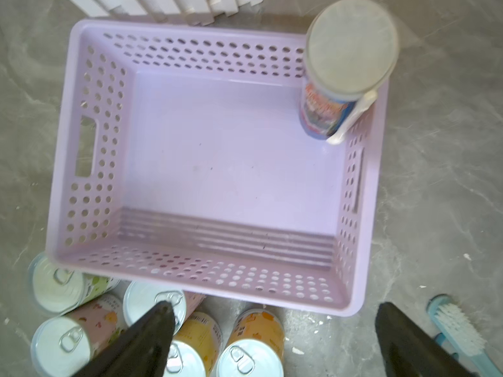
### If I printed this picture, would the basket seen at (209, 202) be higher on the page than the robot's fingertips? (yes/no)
Yes

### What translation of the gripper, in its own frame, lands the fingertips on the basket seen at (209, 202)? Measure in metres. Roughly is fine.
0.09 meters to the left, then 0.07 meters down, then 0.20 meters forward

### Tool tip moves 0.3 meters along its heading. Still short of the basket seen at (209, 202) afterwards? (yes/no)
No

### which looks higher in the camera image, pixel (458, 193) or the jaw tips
Pixel (458, 193)

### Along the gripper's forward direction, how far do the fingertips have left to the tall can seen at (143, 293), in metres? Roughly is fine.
Roughly 0.11 meters

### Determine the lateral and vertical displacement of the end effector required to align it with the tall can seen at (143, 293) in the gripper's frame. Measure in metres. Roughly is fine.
0.15 meters to the left, then 0.13 meters down

